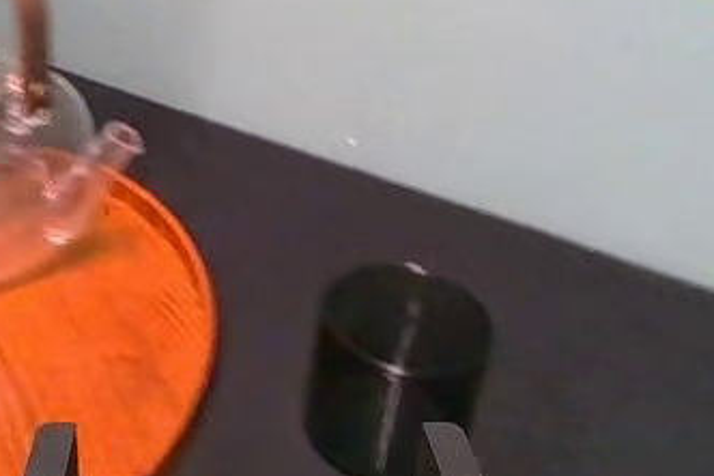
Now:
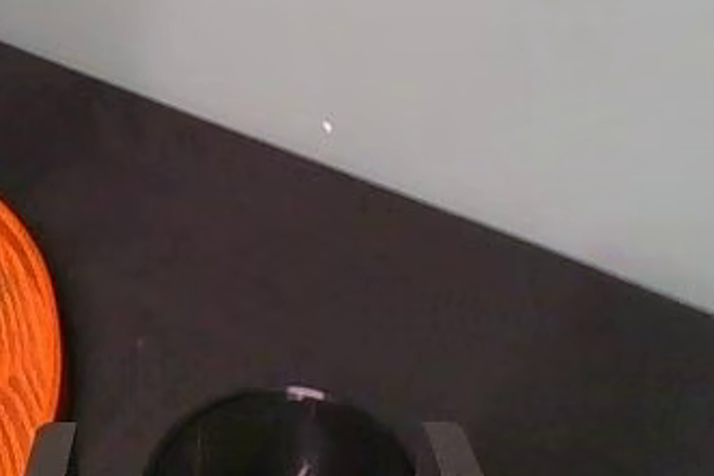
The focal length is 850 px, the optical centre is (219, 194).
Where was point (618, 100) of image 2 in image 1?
[566, 115]
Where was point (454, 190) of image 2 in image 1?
[448, 185]
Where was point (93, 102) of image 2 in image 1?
[161, 121]
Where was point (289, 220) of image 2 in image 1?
[331, 202]
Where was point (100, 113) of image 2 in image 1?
[169, 128]
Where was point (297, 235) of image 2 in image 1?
[340, 212]
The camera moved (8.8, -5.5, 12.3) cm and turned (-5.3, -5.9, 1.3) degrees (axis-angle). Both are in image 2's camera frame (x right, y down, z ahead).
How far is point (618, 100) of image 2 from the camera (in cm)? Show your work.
In image 1: (566, 115)
Lens distortion: small
Corrected for the turn = (566, 115) rotated by (5.3, 5.9, -1.3) degrees = (676, 19)
Shift in y = 19 − 100 = -81 px
Pixels from centre = 19 − 194 = -175 px
Depth = (focal length × move down − pixels from centre × move ahead) / shift = (850 × (-5.5) − (-175) × 12.3) / (-81) = (-4675 − (-2152.5)) / (-81) = -2522.5 / (-81) = 31.1 cm
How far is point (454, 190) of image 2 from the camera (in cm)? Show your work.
In image 1: (448, 185)
Lens distortion: small
Corrected for the turn = (448, 185) rotated by (5.3, 5.9, -1.3) degrees = (545, 98)
Shift in y = 98 − 190 = -92 px
Pixels from centre = 98 − 194 = -96 px
Depth = (focal length × move down − pixels from centre × move ahead) / shift = (850 × (-5.5) − (-96) × 12.3) / (-92) = (-4675 − (-1180.8)) / (-92) = -3494.2 / (-92) = 38.0 cm
